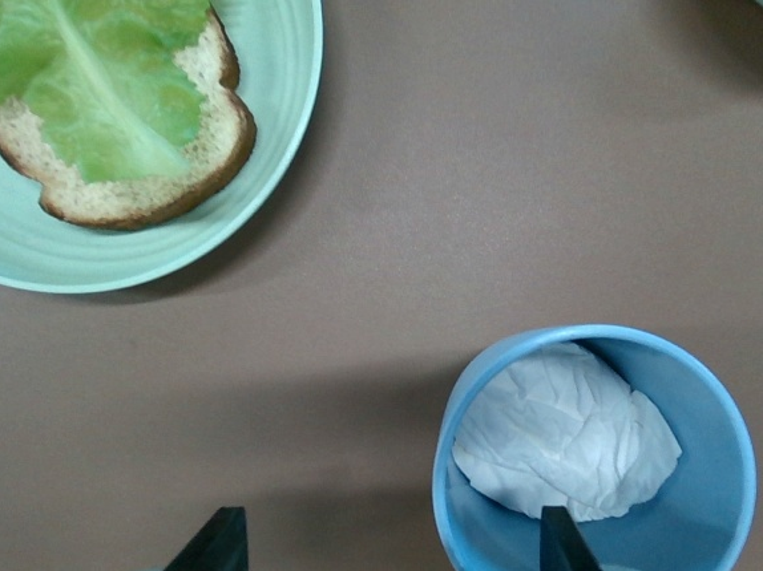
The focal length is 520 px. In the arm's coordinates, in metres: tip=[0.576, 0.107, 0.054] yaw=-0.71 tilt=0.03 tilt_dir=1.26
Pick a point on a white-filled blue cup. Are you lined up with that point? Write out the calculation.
White-filled blue cup: pixel (683, 538)
Where the gripper would land: (405, 456)
Gap right in the picture: about 0.082 m
Gap up in the picture: about 0.002 m
Picture right, in the arm's axes = (cos(yaw), sin(yaw)) = (cos(-0.71), sin(-0.71)) = (0.758, -0.652)
Picture up, in the arm's axes = (-sin(yaw), cos(yaw)) = (0.652, 0.758)
Move = gap right * picture right + gap up * picture up = 0.082 * (0.758, -0.652) + 0.002 * (0.652, 0.758) = (0.063, -0.052) m
Goal = tip + move = (0.576, 0.107) + (0.063, -0.052) = (0.639, 0.055) m
Distance to move = sqrt(0.063^2 + (-0.052)^2) = 0.082 m
Lined up (within 0.02 m)? 0.082 >= 0.02, so no
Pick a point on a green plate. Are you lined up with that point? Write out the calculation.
Green plate: pixel (45, 255)
Where the gripper would land: (405, 456)
Gap right in the picture: about -0.147 m
Gap up in the picture: about 0.091 m
Picture right, in the arm's axes = (cos(yaw), sin(yaw)) = (cos(-0.71), sin(-0.71)) = (0.758, -0.652)
Picture up, in the arm's axes = (-sin(yaw), cos(yaw)) = (0.652, 0.758)
Move = gap right * picture right + gap up * picture up = -0.147 * (0.758, -0.652) + 0.091 * (0.652, 0.758) = (-0.052, 0.165) m
Goal = tip + move = (0.576, 0.107) + (-0.052, 0.165) = (0.524, 0.272) m
Distance to move = sqrt((-0.052)^2 + 0.165^2) = 0.173 m
Lined up (within 0.02 m)? 0.173 >= 0.02, so no
